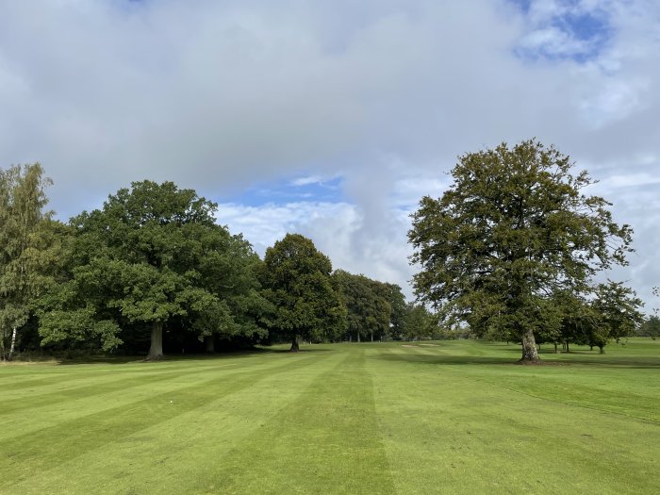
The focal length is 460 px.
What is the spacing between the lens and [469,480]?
261 inches

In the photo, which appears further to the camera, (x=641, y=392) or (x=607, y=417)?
(x=641, y=392)

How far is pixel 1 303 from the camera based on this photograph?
45000mm

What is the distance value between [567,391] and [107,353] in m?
54.9

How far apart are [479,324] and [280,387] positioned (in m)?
18.6

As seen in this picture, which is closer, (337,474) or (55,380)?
(337,474)

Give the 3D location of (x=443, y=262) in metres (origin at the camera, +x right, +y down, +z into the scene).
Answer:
(8.57, 1.14, 34.81)

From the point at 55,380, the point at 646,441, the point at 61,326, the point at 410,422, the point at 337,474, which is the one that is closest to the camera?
the point at 337,474

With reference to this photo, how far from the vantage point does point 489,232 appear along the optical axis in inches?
1305

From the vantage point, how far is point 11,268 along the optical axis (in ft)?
145

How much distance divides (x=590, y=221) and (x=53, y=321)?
43193 millimetres

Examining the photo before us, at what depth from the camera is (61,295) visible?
41062mm

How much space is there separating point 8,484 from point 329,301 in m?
58.5

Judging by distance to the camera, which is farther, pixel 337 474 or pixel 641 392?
pixel 641 392

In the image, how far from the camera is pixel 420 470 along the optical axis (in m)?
7.13

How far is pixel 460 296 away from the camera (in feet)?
111

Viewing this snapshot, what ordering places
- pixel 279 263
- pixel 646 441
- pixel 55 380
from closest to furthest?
pixel 646 441 → pixel 55 380 → pixel 279 263

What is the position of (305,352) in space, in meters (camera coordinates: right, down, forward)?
(-3.33, 13.94, 61.50)

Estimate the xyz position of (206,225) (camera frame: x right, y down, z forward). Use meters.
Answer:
(-13.07, -2.30, 49.06)

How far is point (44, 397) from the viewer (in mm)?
14906

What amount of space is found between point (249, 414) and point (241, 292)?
41.6 m

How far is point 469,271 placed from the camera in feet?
111

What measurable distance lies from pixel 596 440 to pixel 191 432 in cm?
815
